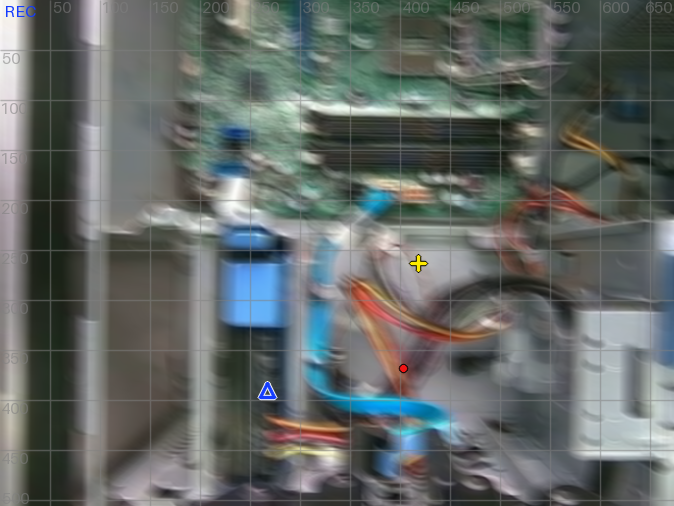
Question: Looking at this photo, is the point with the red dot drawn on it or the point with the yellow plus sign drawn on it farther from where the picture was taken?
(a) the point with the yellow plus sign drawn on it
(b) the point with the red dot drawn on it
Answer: a

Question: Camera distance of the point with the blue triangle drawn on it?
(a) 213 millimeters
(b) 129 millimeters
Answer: a

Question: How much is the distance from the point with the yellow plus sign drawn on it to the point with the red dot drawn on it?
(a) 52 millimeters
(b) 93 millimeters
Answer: b

